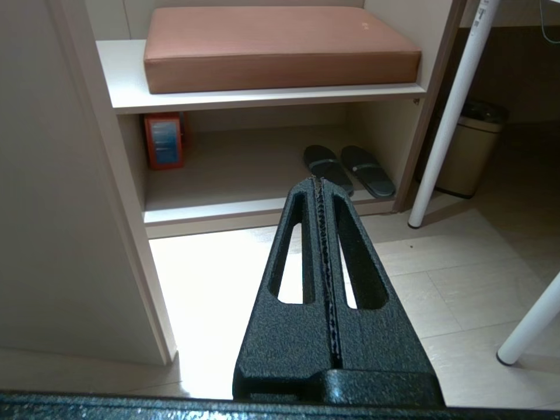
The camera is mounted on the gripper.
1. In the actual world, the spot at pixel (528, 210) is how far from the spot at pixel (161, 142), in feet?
4.2 ft.
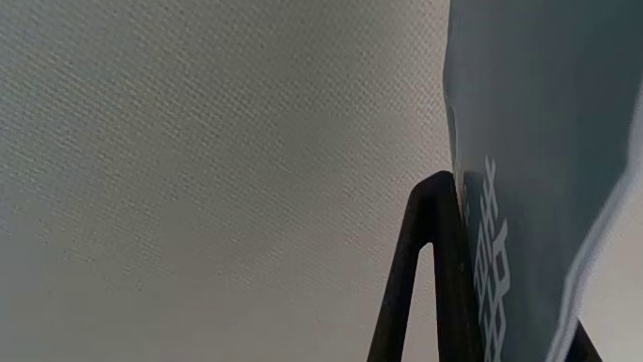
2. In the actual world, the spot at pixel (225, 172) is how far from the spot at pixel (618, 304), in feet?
0.6 ft.
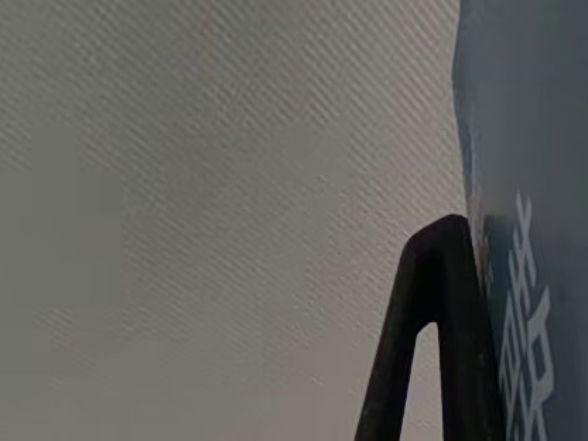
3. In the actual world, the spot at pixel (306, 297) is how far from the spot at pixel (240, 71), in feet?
0.2 ft.
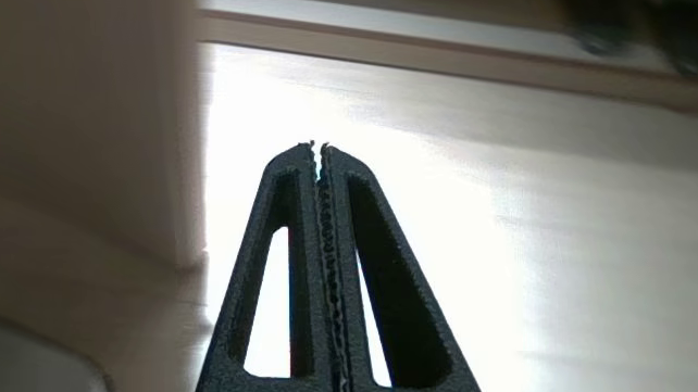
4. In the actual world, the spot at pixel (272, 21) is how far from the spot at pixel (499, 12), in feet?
1.2 ft.
